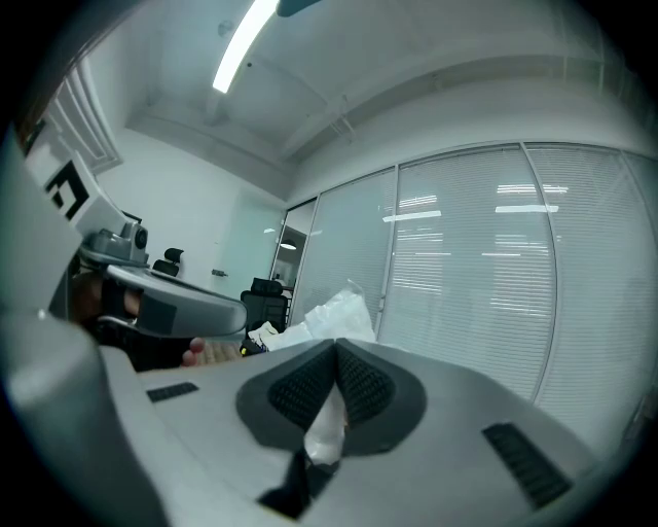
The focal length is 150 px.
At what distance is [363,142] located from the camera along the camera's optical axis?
1.70m

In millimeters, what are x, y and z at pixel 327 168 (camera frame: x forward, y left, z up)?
(2092, 76, 1381)

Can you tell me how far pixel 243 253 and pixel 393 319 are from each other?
228.0 cm

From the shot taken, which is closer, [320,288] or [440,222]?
[440,222]

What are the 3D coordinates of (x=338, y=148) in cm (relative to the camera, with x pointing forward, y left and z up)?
(204.9, -9.3, 171.4)

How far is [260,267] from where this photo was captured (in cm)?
244.0

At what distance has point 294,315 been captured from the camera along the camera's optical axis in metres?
1.74

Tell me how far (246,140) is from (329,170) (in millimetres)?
1747

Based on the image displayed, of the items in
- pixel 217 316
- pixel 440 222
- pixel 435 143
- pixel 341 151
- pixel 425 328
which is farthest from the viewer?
pixel 341 151

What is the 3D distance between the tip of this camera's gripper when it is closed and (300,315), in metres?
1.69

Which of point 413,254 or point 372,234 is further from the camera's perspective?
point 372,234

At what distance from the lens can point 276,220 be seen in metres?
2.62

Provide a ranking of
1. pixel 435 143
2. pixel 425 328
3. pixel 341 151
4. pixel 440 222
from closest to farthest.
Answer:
pixel 425 328 < pixel 440 222 < pixel 435 143 < pixel 341 151

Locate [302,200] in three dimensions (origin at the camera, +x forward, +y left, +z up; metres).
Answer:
(2.311, 0.468, 0.962)

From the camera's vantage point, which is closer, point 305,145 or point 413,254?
point 413,254

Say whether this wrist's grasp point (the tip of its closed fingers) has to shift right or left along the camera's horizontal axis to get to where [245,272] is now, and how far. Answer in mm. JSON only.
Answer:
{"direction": "left", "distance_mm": 1380}

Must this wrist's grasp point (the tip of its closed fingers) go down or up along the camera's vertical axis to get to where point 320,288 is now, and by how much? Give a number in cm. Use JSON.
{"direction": "down", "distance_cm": 22.5}

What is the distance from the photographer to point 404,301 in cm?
96.6

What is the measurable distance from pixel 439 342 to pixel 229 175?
3.22m

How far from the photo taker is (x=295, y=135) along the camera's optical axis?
218.1 centimetres

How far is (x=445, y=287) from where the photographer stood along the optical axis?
0.81 m

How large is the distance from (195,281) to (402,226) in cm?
261.7

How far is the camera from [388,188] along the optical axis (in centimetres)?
129.6

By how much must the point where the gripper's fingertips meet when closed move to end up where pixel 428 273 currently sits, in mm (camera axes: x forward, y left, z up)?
(801, -625, -23)

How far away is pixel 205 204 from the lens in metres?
1.83

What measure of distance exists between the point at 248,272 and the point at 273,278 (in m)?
0.46

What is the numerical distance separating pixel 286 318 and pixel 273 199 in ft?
6.71
